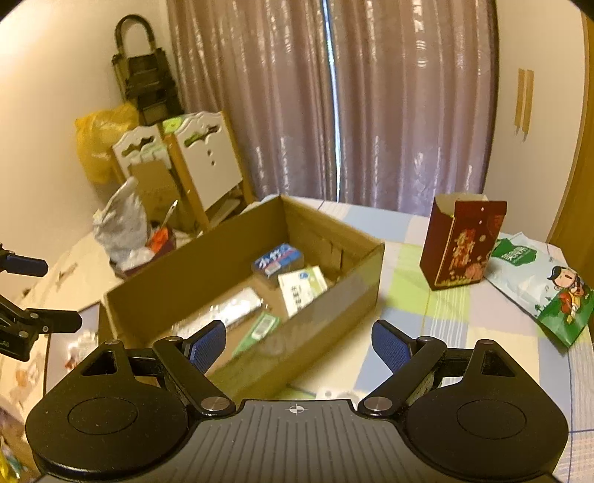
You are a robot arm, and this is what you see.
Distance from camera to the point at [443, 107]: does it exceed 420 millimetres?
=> Yes.
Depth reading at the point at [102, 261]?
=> 1066 millimetres.
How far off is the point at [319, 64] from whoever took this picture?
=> 1124 millimetres.
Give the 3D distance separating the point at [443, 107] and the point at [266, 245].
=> 1162 millimetres.
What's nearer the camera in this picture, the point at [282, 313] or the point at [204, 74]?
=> The point at [282, 313].
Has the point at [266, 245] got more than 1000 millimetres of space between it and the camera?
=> No.
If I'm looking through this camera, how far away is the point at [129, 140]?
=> 1120 millimetres.
